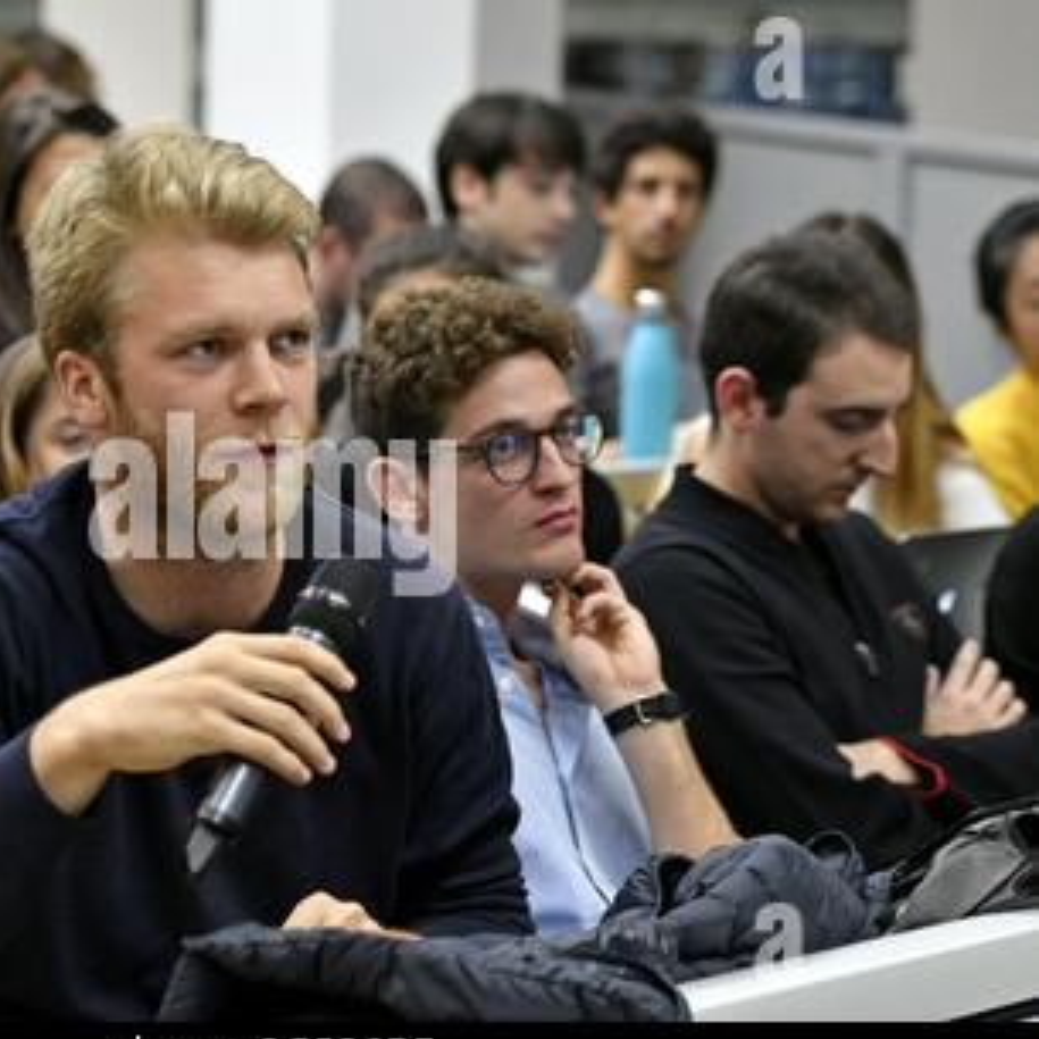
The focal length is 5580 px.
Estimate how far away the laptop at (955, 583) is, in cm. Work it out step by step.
Opposite edges: (964, 531), (964, 637)
Real size ≈ 15.2 cm
Size in the image = 637 - 531 = 106 px
Depth = focal length * real size / size in the image = 5580 * 15.2 / 106 = 800.2 cm
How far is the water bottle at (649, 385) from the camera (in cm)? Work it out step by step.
Opposite edges: (651, 289), (648, 460)
Real size ≈ 31.3 cm
Size in the image = sqrt((651 - 648)^2 + (460 - 289)^2) = 171 px
Depth = focal length * real size / size in the image = 5580 * 31.3 / 171 = 1021.4 cm
